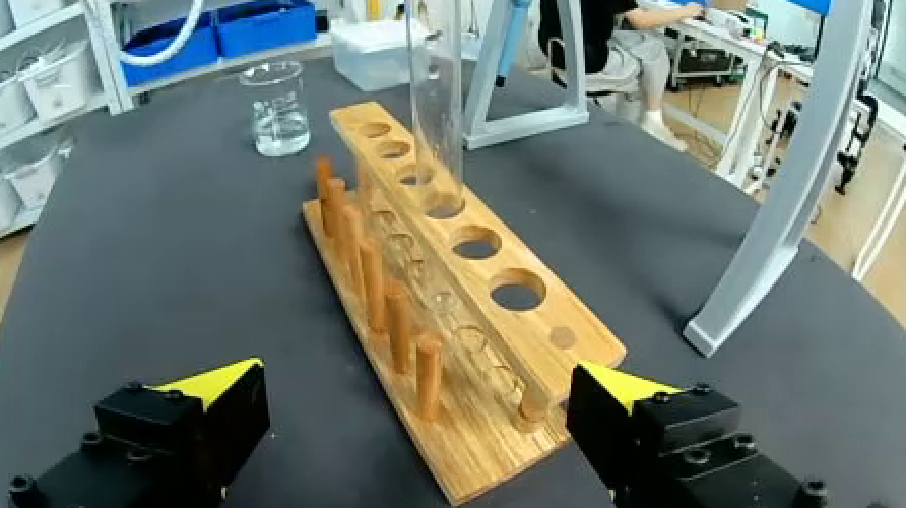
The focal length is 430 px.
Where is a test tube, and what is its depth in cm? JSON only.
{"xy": [433, 5], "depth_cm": 13.6}
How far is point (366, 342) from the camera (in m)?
0.23
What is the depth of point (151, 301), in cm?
26.0
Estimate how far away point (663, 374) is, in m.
0.21
